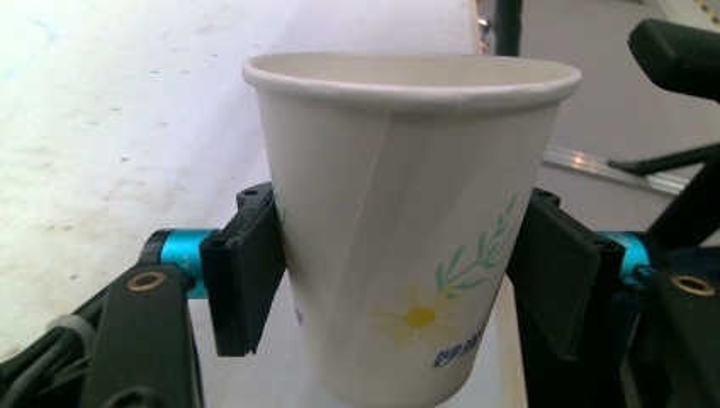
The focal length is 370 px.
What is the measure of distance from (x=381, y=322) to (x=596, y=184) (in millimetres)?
1251

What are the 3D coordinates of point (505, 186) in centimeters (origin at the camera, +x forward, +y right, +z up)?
(6.4, 2.5, 0.3)

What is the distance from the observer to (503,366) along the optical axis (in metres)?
0.153

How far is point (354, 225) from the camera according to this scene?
66mm

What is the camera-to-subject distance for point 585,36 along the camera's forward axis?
1.698 metres

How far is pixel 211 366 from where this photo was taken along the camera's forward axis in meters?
0.139

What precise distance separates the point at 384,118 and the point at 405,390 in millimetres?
64

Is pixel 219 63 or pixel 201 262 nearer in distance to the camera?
pixel 201 262

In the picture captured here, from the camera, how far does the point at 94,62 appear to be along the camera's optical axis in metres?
0.246

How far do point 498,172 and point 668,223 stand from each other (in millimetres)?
460

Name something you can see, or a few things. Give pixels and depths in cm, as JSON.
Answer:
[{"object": "white paper cup", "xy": [408, 230], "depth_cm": 6.4}]

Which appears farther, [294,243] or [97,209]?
[97,209]

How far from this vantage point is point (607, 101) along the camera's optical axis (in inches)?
54.11

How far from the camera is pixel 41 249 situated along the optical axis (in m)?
0.161

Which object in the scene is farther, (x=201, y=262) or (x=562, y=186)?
(x=562, y=186)

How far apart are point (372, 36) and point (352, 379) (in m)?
0.290

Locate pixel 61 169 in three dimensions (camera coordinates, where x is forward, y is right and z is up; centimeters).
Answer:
(18.8, -15.4, 1.8)

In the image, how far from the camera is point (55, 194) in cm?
17.9
